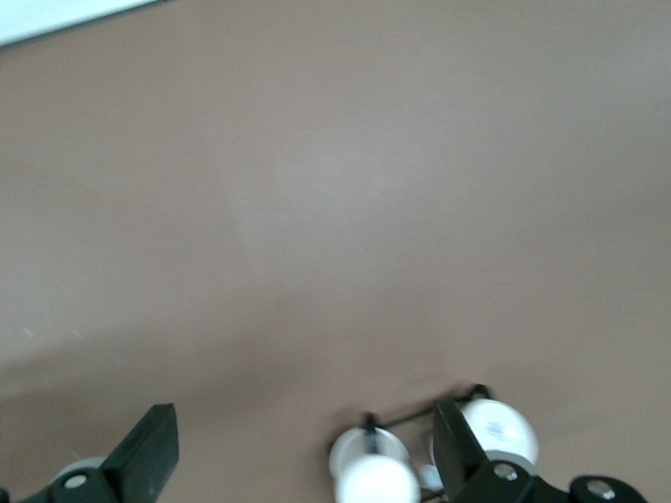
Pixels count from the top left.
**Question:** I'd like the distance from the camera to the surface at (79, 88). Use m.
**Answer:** 0.576

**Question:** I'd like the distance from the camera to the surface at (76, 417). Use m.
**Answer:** 0.601

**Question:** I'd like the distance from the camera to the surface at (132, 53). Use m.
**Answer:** 0.579

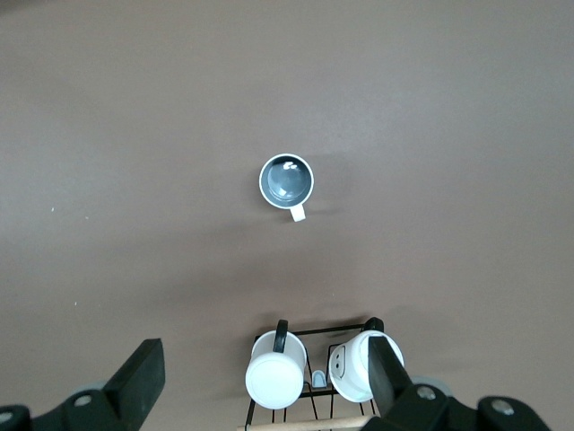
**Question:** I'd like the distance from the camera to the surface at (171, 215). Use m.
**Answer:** 0.634

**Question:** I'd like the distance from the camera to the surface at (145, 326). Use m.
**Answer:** 0.669

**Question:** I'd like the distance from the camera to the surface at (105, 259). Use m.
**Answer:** 0.651

